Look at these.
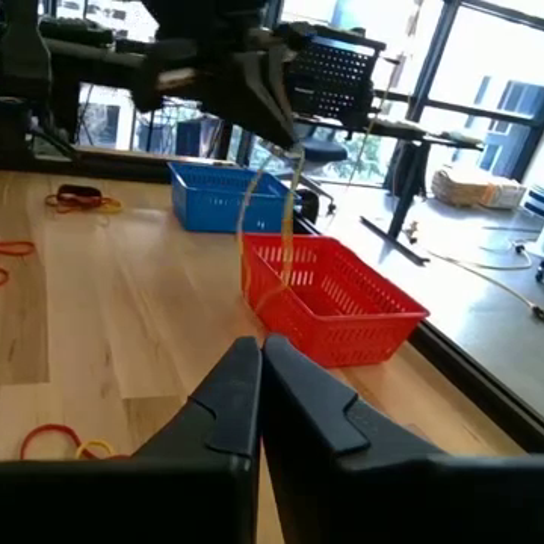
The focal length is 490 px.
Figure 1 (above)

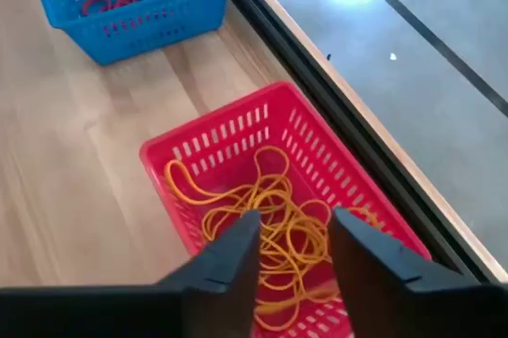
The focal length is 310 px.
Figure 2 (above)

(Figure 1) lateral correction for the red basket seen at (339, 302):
right
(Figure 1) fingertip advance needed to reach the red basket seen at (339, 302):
0.35m
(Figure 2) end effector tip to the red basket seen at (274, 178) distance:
0.13m
